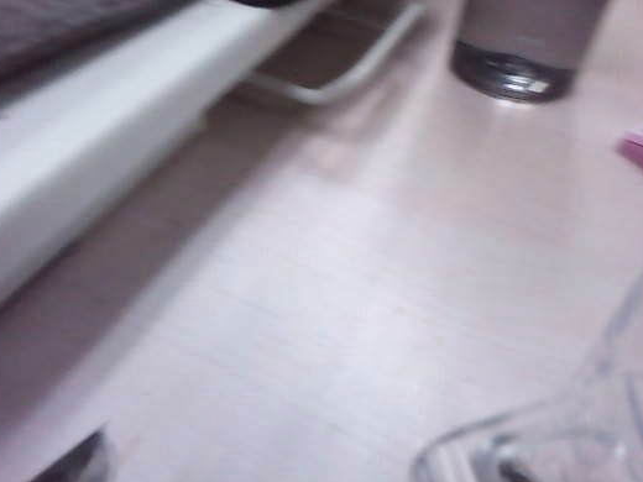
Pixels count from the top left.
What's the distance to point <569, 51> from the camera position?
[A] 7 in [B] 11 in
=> B
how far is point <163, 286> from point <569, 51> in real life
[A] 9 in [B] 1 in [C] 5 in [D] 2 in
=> A
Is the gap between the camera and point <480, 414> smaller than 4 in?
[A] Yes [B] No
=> B
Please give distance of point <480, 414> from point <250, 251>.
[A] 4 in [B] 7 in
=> A
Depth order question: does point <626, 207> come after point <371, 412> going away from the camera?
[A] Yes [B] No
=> A
